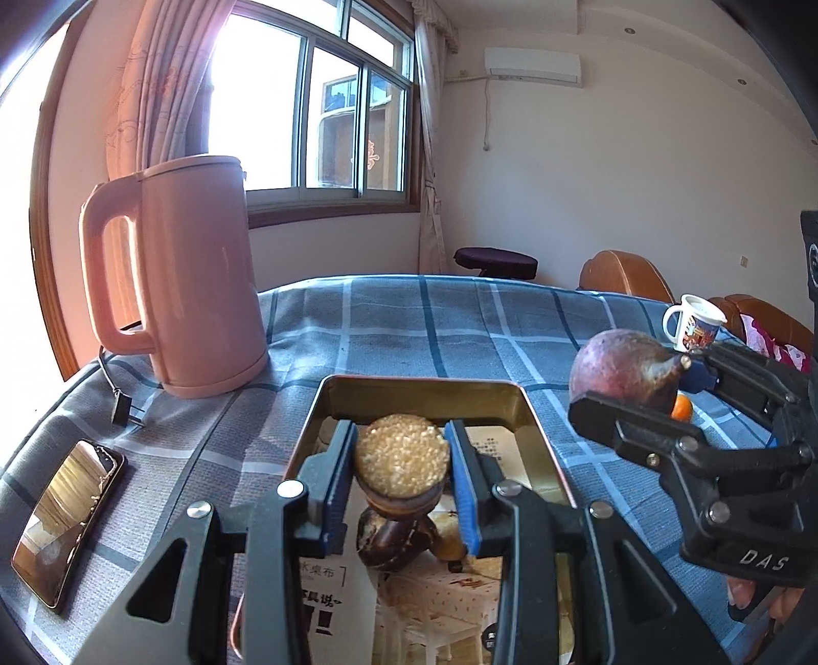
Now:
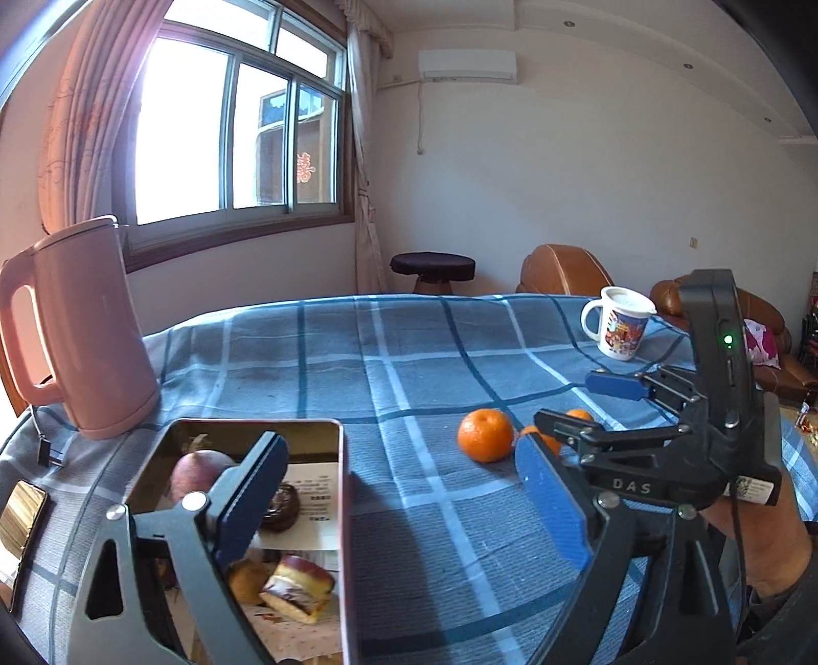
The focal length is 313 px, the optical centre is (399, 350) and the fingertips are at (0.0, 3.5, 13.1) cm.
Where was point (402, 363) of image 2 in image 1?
[525, 343]
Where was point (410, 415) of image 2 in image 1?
[547, 388]
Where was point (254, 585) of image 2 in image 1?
[461, 549]
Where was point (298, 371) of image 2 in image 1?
[429, 341]
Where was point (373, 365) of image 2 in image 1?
[500, 342]
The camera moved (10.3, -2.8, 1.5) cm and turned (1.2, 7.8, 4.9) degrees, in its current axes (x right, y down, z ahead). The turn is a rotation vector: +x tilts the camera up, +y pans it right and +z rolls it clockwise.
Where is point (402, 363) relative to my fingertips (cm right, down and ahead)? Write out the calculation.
Same point in image 1: (525, 343)
Lens distortion: too large to triangulate
Estimated depth: about 38.3 cm
Right of the camera = (x - centre x) * depth / focal length = (402 - 399) * 38.3 / 313 = 0.4 cm
Down from the camera = (y - centre y) * depth / focal length = (363 - 350) * 38.3 / 313 = 1.6 cm
From the fingertips = (right, down, depth) - fingertips = (0.4, 1.6, 38.3) - (0.0, 3.5, 13.1) = (0.4, -1.9, 25.2) cm
Between the fingers? no
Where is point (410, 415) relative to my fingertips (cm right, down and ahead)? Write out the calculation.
Same point in image 1: (547, 388)
Lens distortion: too large to triangulate
Estimated depth: about 29.7 cm
Right of the camera = (x - centre x) * depth / focal length = (410 - 399) * 29.7 / 313 = 1.0 cm
Down from the camera = (y - centre y) * depth / focal length = (415 - 350) * 29.7 / 313 = 6.2 cm
From the fingertips = (right, down, depth) - fingertips = (1.0, 6.2, 29.7) - (0.0, 3.5, 13.1) = (1.0, 2.7, 16.6) cm
Between the fingers? no
